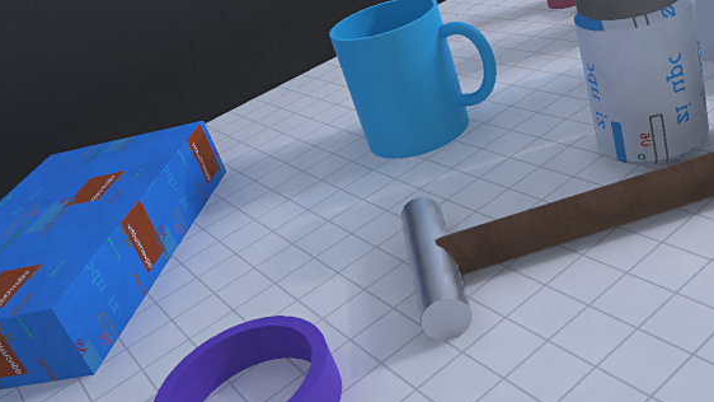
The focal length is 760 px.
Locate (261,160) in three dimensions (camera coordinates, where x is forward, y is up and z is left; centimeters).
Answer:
(68.4, 3.6, 8.4)

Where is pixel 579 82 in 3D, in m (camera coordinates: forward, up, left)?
(0.615, 0.099, -0.186)

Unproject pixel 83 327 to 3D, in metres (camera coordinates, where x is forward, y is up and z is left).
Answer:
(0.478, -0.075, 0.163)

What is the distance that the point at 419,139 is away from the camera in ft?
1.926

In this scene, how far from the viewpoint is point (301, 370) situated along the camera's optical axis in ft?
1.372

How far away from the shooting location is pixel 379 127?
592 mm

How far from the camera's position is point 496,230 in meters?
0.426

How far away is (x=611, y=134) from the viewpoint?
475mm

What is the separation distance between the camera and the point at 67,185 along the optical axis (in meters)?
0.626

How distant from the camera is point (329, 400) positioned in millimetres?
378

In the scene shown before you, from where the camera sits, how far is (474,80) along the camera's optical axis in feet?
2.257

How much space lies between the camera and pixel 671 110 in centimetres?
44.9
